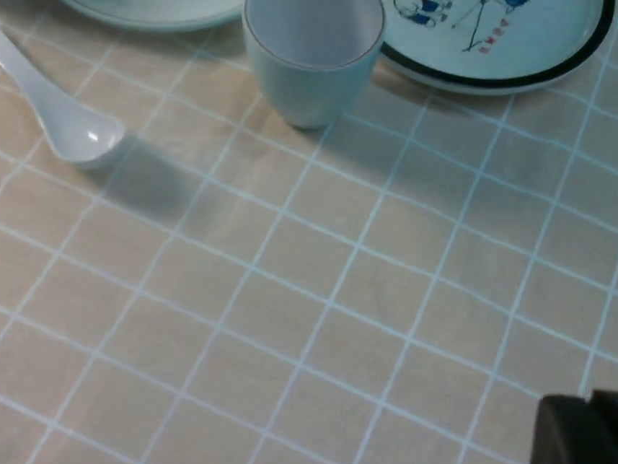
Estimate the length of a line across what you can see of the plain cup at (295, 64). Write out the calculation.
Physical size ~ 6.4 cm
Opposite edges: (252, 64), (374, 64)
Size in pixels = 374 - 252 = 122 px
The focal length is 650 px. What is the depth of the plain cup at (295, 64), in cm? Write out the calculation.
Depth = focal length * physical size / size in pixels = 650 * 6.4 / 122 = 34.1 cm
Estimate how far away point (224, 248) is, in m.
0.37
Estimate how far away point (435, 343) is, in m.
0.36
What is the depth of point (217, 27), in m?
0.42
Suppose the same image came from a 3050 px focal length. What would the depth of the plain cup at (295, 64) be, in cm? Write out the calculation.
Depth = focal length * physical size / size in pixels = 3050 * 6.4 / 122 = 160.0 cm
